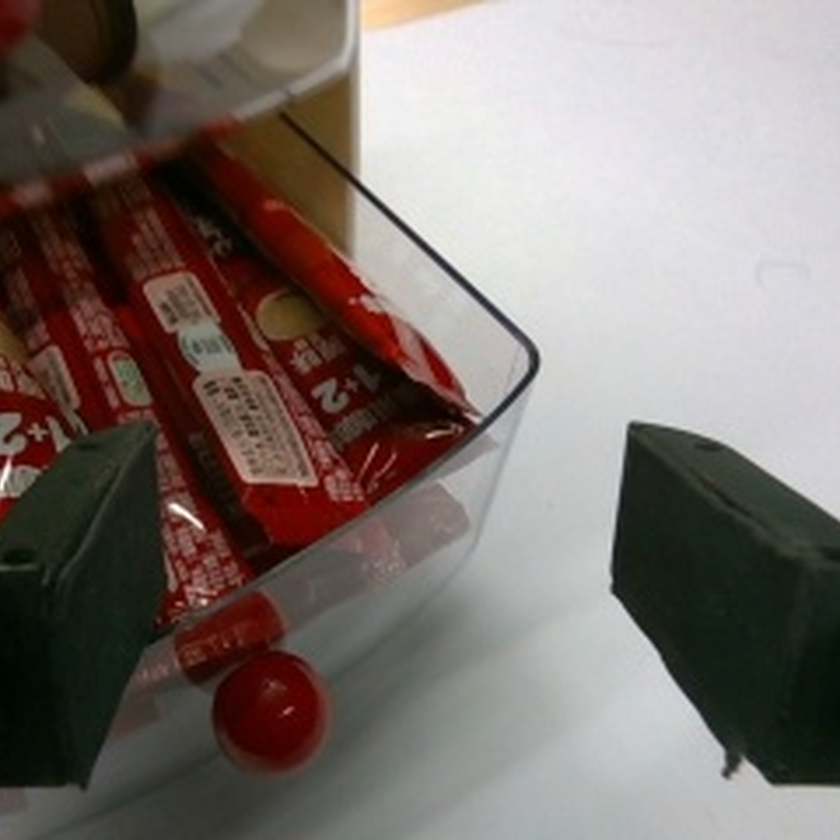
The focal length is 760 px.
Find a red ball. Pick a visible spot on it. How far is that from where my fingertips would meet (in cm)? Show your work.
Where the fingertips would meet: pixel (397, 470), depth ≈ 11.4 cm
Red ball: pixel (274, 691), depth ≈ 11.4 cm
Ahead = object depth - fingertip depth = 11.4 - 11.4 = 0.0 cm
Right of the fingertips ≈ -1.8 cm
Down from the fingertips ≈ 3.3 cm
Distance = √(ahead² + right² + down²) = √(0.0² + (-1.8)² + 3.3²) = 3.8 cm
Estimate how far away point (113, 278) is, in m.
0.152
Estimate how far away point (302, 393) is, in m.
0.136
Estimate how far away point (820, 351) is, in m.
0.226
